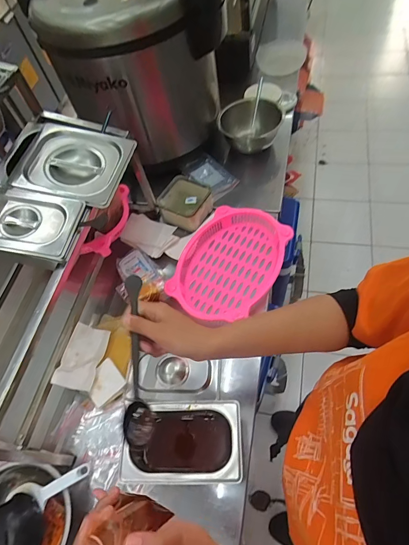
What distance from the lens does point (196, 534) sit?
11.75 inches

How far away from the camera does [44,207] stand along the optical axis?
55.2cm

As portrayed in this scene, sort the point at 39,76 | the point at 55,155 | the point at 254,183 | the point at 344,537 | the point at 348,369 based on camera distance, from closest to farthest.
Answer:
the point at 344,537 → the point at 348,369 → the point at 55,155 → the point at 254,183 → the point at 39,76

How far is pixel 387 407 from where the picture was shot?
0.815 feet

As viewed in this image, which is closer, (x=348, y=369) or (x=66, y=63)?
(x=348, y=369)

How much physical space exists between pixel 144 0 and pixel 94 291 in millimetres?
903

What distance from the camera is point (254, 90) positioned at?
3.240 ft

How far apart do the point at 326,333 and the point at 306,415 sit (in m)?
0.110

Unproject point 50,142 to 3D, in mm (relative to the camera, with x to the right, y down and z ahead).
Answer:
(-283, -236, 638)

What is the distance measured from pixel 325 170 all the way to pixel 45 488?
6.613 feet

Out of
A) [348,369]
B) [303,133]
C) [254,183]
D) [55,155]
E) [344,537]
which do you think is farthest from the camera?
[303,133]

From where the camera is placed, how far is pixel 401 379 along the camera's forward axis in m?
0.248

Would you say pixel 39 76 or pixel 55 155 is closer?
pixel 55 155

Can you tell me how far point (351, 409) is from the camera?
29.7 cm

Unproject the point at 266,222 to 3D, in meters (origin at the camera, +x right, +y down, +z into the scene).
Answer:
(0.141, -0.112, 0.765)

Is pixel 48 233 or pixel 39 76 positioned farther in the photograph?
pixel 39 76

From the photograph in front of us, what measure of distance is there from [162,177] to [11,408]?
66.2 cm

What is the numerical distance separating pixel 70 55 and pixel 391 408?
2.775ft

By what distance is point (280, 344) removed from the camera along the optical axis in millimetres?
443

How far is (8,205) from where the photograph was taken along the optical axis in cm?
54.8

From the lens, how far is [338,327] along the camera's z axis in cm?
43.9

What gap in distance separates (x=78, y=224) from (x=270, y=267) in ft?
1.292

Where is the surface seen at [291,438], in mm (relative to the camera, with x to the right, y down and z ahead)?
(113, 216, 420)
